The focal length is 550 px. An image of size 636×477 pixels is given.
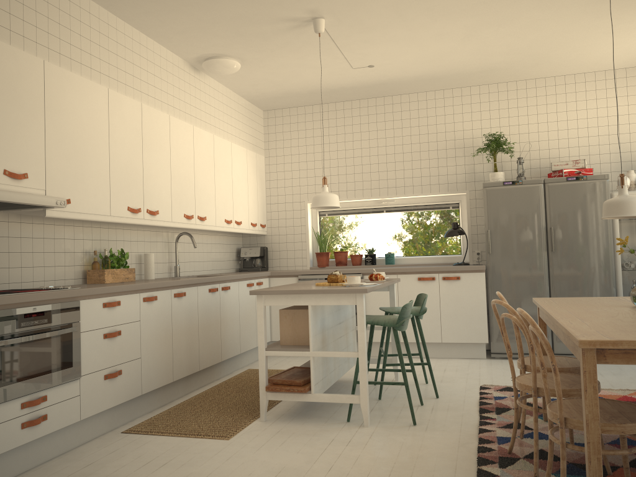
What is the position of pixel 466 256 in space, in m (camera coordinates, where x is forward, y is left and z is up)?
(6.18, -1.67, -0.25)

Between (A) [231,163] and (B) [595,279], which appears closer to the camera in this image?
(B) [595,279]

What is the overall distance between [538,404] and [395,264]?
9.32 feet

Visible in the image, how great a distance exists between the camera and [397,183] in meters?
6.28

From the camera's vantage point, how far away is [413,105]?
6256 mm

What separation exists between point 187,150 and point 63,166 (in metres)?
1.58

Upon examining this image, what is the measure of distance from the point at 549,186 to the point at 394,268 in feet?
5.60

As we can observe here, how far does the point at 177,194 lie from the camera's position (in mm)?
4757

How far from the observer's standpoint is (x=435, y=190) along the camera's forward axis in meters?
6.16

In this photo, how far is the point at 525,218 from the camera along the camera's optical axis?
5.39 m

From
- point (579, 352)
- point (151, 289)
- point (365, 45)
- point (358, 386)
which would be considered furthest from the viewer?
point (365, 45)

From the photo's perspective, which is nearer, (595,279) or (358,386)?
(358,386)

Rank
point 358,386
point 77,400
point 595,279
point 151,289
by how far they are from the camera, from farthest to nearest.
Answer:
point 595,279 → point 358,386 → point 151,289 → point 77,400

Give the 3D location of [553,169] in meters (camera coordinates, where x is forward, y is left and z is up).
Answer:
(5.45, -2.33, 0.64)

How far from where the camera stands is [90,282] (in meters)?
4.03

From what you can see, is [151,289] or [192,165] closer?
[151,289]

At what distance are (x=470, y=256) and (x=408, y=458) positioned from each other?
11.5ft

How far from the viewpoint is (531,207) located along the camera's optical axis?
5378 millimetres

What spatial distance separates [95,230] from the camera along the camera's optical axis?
423cm

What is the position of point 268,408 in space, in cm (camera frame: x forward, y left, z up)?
(393, 35, -124)

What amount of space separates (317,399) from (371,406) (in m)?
0.55

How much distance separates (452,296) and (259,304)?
8.39 feet

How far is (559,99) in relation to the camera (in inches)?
229
